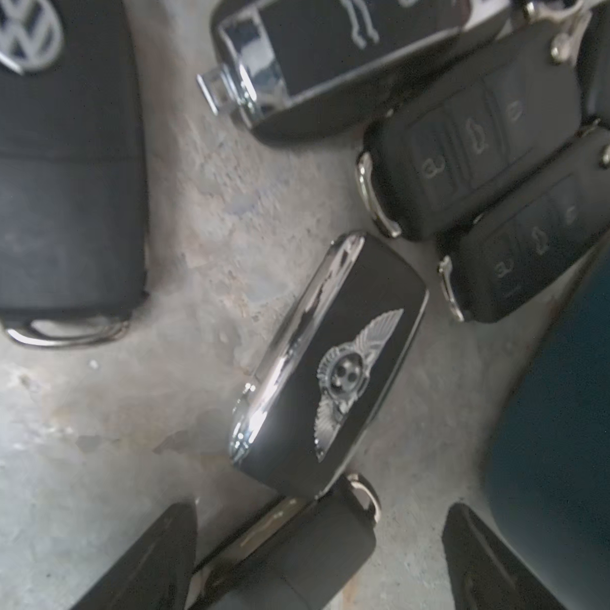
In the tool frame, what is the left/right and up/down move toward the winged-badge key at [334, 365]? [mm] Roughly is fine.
3 to the right, then 39 up
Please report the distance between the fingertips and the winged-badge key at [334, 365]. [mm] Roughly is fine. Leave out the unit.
41
